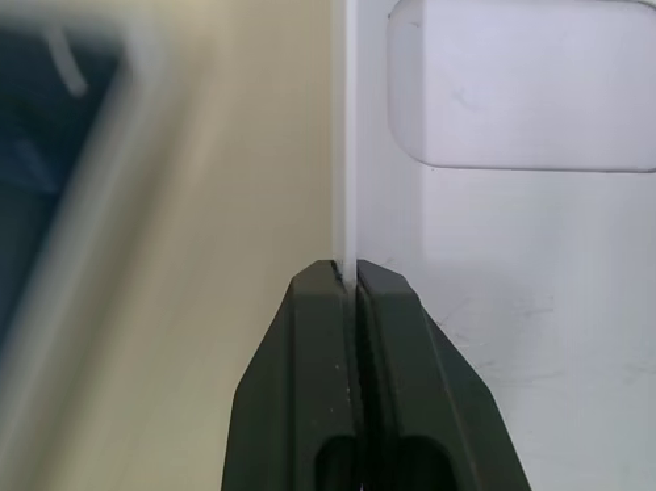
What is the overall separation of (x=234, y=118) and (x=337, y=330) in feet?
0.29

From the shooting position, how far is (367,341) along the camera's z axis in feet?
0.24

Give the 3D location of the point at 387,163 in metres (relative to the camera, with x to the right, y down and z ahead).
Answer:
(0.013, -0.018, 0.117)

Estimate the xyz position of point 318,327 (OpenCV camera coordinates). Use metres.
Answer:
(-0.001, 0.011, 0.071)

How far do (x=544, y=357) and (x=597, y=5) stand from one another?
0.09m

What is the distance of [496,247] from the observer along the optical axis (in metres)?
0.11

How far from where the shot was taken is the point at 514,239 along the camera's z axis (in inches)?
4.55

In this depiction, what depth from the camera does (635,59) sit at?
0.13 m

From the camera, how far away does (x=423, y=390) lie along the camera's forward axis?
0.06 metres

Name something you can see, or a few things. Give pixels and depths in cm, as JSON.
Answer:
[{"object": "white lid", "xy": [539, 246], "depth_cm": 11.6}]

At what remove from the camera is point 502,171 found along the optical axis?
11.8 cm

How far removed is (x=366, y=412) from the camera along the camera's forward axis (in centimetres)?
6.9

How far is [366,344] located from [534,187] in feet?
0.22

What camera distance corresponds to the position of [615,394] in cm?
11.4

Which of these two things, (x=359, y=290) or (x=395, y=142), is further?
(x=395, y=142)

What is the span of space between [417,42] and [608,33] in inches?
1.87

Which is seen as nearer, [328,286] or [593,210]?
[328,286]
